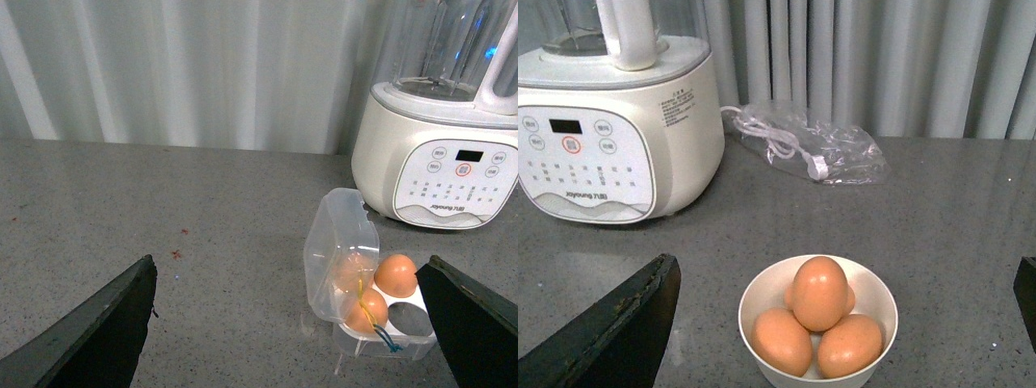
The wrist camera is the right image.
As shown by the wrist cam, the gripper reaches the white bowl at (817, 386) in aim by moving down.
Along where the gripper points, the separation between its tips and the white bowl at (817, 386) is 8.7 cm.
